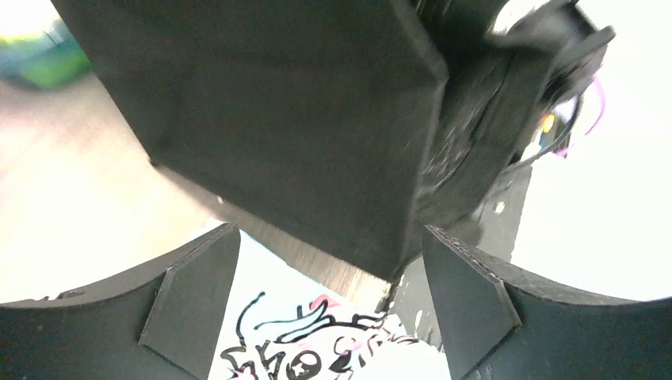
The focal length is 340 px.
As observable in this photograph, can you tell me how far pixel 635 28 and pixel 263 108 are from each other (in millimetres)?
669

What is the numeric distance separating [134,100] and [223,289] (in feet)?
0.718

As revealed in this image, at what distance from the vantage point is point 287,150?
0.671 ft

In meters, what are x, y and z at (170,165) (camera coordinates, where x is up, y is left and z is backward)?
(0.023, 0.154, -0.317)

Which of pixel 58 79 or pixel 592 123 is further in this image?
pixel 592 123

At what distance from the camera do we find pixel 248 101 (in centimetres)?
19.5

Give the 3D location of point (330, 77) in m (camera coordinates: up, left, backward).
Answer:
(0.052, 0.003, -0.155)

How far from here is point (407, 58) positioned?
0.131 meters

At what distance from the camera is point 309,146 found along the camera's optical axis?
191mm

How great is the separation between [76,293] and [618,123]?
0.606 metres

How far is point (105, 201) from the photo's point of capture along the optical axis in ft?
1.128

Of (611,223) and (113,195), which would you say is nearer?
(113,195)

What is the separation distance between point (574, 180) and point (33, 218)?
600 mm

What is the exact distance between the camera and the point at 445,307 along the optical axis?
0.396ft

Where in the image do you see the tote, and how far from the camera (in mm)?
(301, 119), 181 mm

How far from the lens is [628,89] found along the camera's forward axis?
495mm

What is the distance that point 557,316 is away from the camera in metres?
0.061

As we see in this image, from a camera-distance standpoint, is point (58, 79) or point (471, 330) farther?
point (58, 79)
